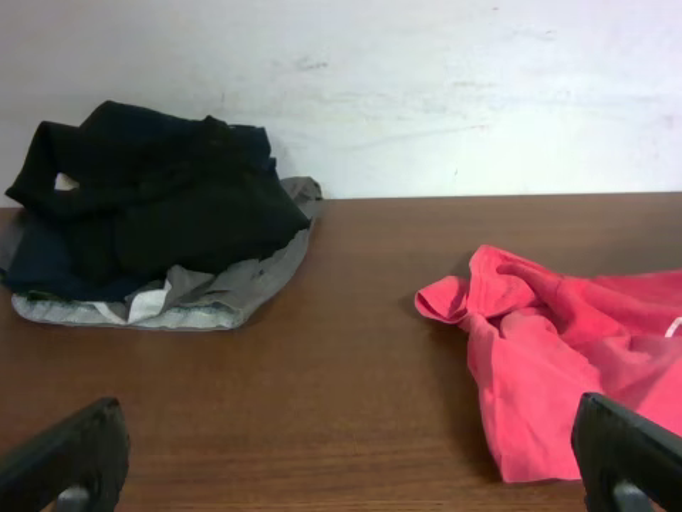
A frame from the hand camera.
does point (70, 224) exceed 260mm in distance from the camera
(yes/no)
Yes.
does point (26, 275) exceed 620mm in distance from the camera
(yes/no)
No.
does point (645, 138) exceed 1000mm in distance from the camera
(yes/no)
No.
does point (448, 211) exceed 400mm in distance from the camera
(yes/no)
Yes.
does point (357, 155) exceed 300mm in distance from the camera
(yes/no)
Yes.
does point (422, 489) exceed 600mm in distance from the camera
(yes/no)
No.
